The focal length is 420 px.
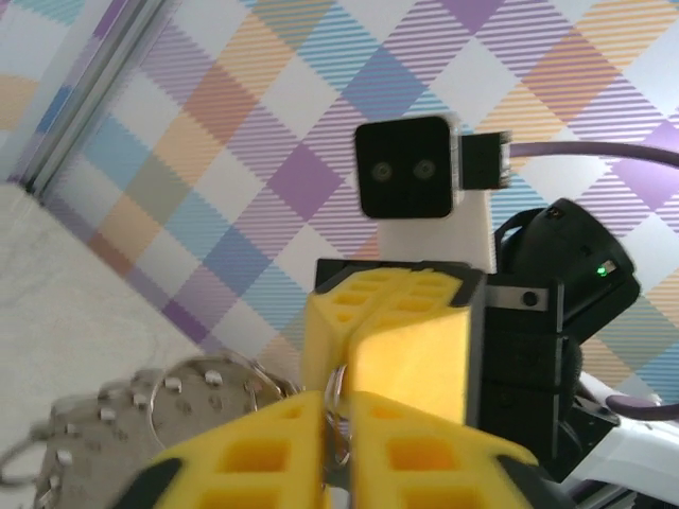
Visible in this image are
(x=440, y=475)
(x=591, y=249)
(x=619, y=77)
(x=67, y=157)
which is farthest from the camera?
(x=67, y=157)

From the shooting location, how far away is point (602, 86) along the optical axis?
551 millimetres

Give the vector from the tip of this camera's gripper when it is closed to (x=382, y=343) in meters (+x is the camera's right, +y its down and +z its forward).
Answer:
(0.011, -0.015, 0.005)

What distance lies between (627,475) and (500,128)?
453 millimetres

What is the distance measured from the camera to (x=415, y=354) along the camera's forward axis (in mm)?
101

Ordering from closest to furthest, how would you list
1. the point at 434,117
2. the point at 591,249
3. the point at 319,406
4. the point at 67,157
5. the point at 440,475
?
the point at 440,475, the point at 319,406, the point at 434,117, the point at 591,249, the point at 67,157

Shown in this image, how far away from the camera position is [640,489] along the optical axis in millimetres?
278

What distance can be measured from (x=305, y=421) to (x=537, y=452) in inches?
4.35

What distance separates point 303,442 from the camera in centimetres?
6.8

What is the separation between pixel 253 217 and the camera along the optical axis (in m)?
0.67

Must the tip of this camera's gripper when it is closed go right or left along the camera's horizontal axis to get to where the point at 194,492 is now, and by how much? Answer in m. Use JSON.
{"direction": "left", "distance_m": 0.020}

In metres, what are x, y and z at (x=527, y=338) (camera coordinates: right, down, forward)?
(0.073, 0.031, 0.157)

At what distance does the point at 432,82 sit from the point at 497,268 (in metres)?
0.43

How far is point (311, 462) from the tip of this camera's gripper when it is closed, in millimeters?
30

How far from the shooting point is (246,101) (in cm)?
63.0

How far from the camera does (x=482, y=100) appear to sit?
1.901ft

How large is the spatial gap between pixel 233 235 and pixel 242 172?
4.11 inches

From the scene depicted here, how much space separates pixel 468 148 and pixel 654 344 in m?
0.65

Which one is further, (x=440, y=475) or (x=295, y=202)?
(x=295, y=202)

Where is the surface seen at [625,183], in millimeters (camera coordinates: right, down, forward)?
(408, -101, 576)

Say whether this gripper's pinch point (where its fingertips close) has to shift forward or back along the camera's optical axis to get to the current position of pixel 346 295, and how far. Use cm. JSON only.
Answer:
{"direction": "forward", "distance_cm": 3.7}

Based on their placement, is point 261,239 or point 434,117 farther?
point 261,239

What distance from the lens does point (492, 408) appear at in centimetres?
15.3

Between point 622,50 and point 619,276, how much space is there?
1.589ft

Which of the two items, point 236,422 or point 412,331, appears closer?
point 236,422

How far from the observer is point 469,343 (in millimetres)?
111

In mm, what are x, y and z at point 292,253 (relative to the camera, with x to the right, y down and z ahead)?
(-67, -3, 676)
